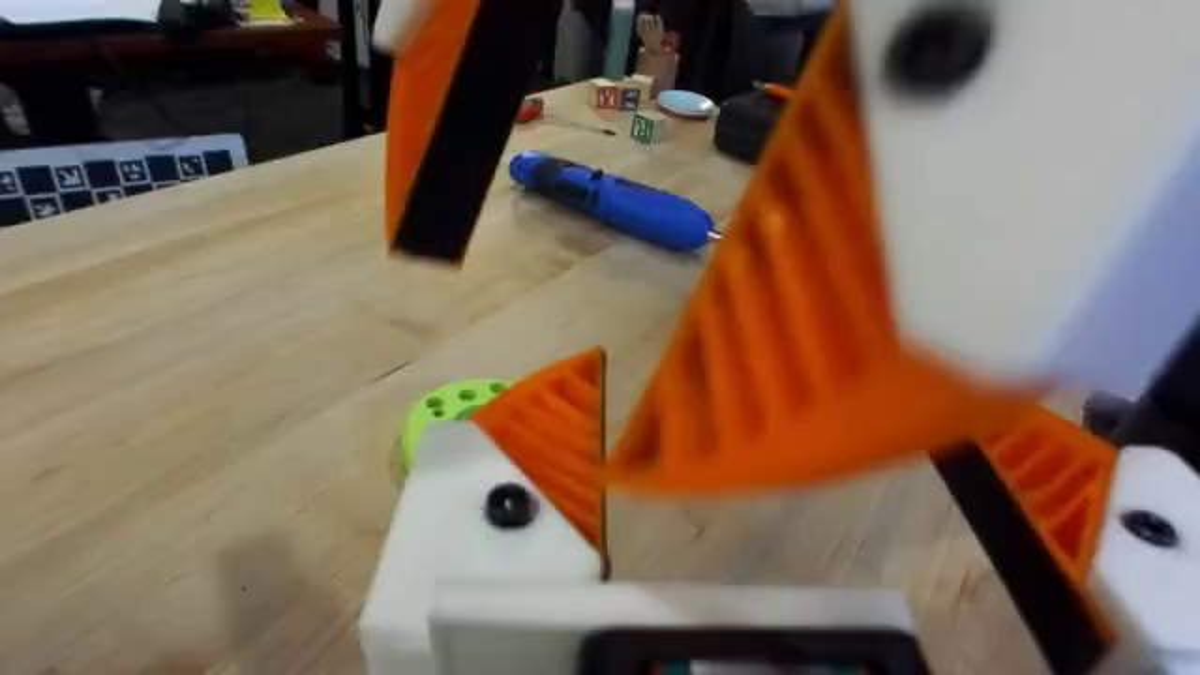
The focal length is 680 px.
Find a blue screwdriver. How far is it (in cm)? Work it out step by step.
Pixel: (651, 214)
Edges: (606, 224), (623, 178)
Size in the image = √((623 - 606)² + (224 - 178)²) = 49 px
True size ≈ 4.4 cm
Distance = focal length · true size / size in the image = 680 · 4.4 / 49 = 61.1 cm
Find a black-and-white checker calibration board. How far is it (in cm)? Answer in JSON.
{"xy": [60, 179], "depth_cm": 127.5}
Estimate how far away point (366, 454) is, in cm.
37.4
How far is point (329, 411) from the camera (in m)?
0.40
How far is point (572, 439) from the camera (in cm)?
15.8
